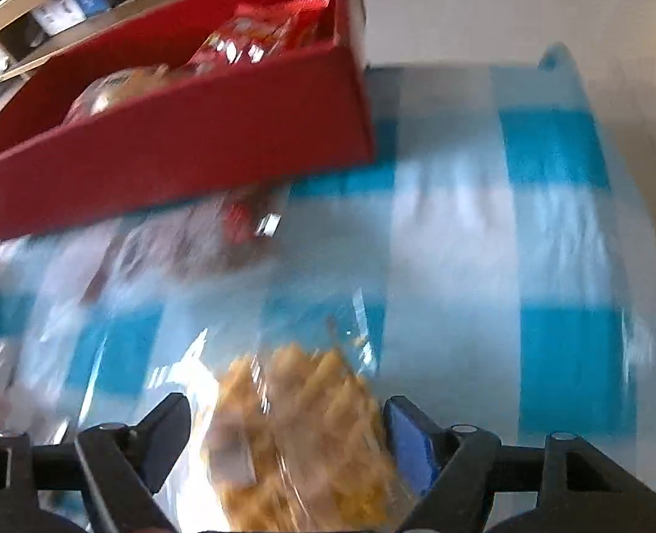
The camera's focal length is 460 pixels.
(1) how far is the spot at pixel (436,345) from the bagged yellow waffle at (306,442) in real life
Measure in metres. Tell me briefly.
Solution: approx 0.078 m
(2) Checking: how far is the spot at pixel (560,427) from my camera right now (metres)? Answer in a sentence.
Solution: The camera is 0.148 m from the spot at pixel (560,427).
